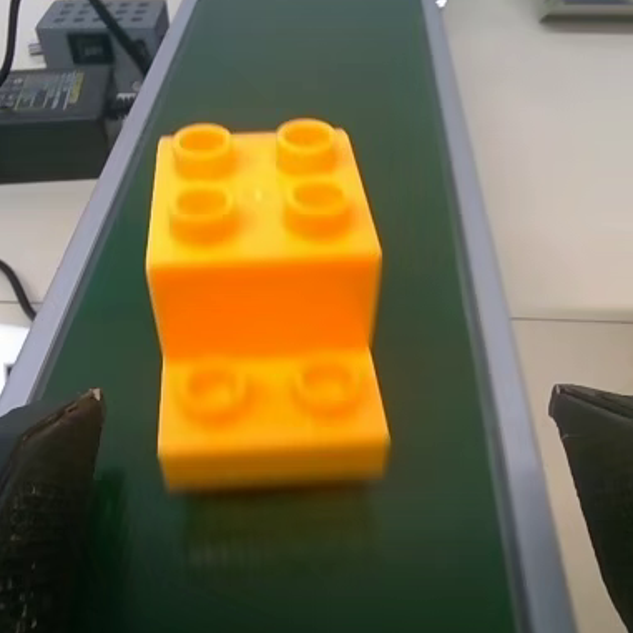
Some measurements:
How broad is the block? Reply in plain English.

Roughly 32 millimeters.

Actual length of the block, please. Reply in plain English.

About 56 millimeters, I think.

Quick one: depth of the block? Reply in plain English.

About 92 millimeters from the camera.

